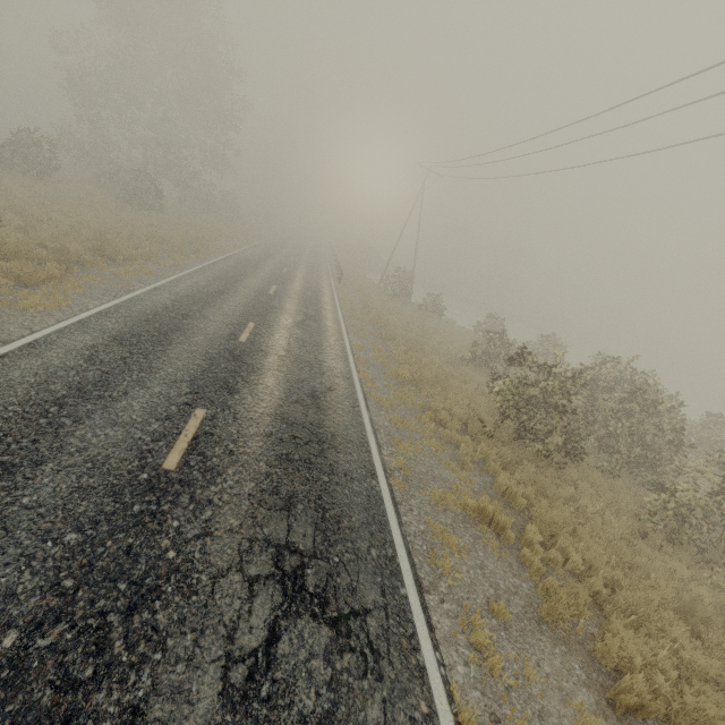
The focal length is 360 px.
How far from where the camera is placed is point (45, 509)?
162 inches

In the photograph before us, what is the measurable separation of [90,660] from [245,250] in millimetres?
27343

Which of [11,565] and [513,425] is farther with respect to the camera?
[513,425]

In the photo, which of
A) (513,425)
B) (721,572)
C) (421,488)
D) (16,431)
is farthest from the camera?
(513,425)

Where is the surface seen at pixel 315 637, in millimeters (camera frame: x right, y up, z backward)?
(-508, -2971, -3920)

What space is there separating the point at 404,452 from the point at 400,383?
4.62 meters

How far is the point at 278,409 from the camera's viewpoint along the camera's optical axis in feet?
25.9

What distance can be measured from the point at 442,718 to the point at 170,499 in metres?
3.99

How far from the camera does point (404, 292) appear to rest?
31531mm

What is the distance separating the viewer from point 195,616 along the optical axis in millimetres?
3650

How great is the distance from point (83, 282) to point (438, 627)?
13.0 metres

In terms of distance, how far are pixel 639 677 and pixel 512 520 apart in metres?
2.67

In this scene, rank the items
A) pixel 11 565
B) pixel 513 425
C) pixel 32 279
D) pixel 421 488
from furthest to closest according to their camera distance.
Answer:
pixel 513 425
pixel 32 279
pixel 421 488
pixel 11 565

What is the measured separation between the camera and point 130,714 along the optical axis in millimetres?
2861

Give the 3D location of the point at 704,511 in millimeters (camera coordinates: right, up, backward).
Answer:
(8274, -3609, -8781)

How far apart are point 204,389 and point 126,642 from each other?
4860 millimetres

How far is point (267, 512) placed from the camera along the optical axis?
520cm

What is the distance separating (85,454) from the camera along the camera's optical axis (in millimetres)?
4980

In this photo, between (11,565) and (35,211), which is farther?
(35,211)

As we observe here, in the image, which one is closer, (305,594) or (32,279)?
(305,594)
